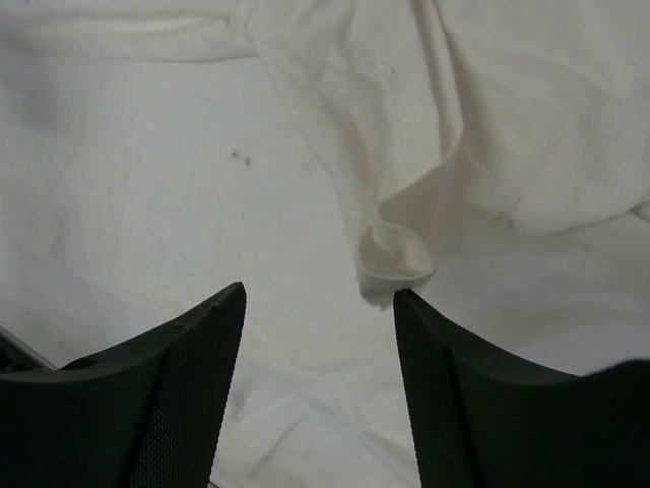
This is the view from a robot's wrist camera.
Q1. I want to know how far the spot at pixel <262, 177> is from the camera. (in inches) Leave out the unit.
A1. 9.8

Q2. Please give distance of the spot at pixel <262, 177> from the spot at pixel <624, 38>. (in inches) Leave out the unit.
A2. 7.4

Q3. The spot at pixel <208, 181> — depth? (in inches) Leave out the unit.
A3. 10.8

Q4. Depth-wise, which is further back, the spot at pixel <314, 94> or the spot at pixel <624, 38>?
A4. spot at pixel <314, 94>

Q5. how far away is the spot at pixel <50, 74> from the camera in this shot
(in inches) Leave out the unit.
A5. 13.3

Q6. Depth estimate for the spot at pixel <336, 160>, please. (in inches) Leave out the unit.
A6. 8.4

Q7. depth from camera for the spot at pixel <391, 107>
(in inches) Leave out the unit.
A7. 7.9

